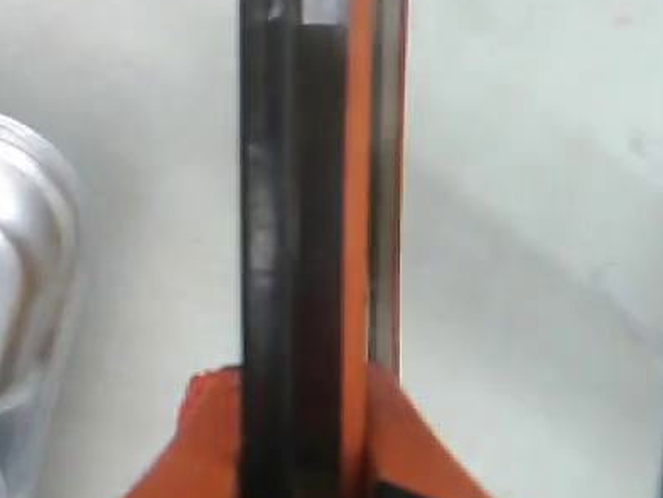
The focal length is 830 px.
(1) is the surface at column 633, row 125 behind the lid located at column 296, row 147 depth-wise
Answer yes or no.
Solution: yes
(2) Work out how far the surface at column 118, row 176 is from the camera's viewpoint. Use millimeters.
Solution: 318
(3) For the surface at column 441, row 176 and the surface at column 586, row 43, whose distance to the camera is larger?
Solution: surface at column 586, row 43
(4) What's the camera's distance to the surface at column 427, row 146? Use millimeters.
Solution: 395
